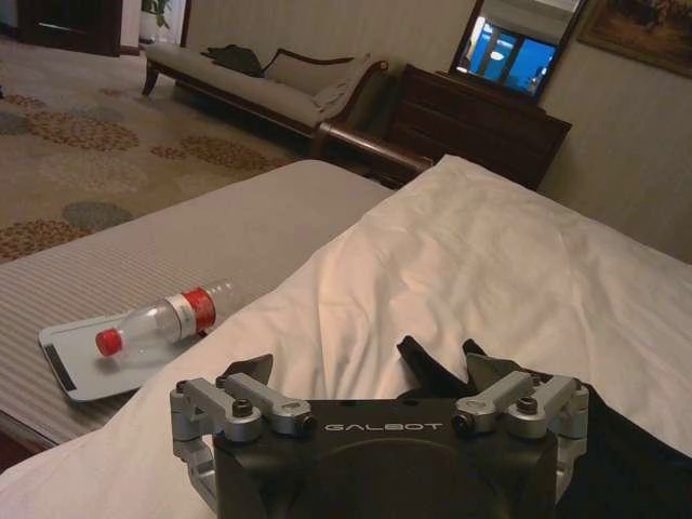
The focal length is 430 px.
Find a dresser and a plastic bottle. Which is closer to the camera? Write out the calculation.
Dresser: at (443, 114), depth ~ 277.5 cm
Plastic bottle: at (159, 324), depth ~ 57.1 cm
Comparison: 57.1 < 277.5
Closer to the camera: plastic bottle
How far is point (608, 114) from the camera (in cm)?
287.4
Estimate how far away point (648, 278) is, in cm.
101.0
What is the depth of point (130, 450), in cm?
27.3
